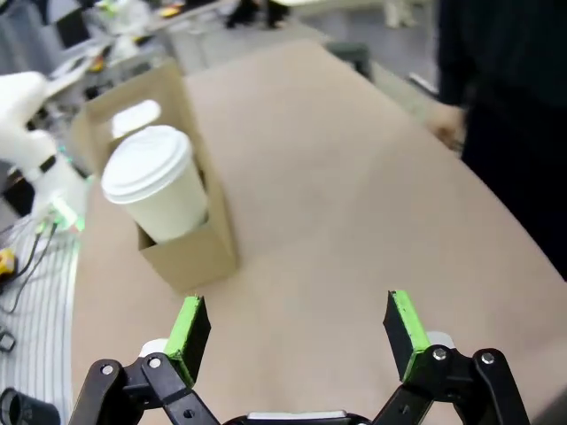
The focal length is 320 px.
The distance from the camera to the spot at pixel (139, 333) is 351 millimeters.
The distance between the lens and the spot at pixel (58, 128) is 1876 millimeters.
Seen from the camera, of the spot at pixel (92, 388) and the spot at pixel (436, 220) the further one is the spot at pixel (436, 220).
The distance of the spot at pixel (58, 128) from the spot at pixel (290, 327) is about 2378 millimeters.
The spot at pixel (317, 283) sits 349 millimeters from the camera.
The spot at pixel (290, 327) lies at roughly 323 millimeters from the camera.
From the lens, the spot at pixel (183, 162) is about 290 millimeters away.
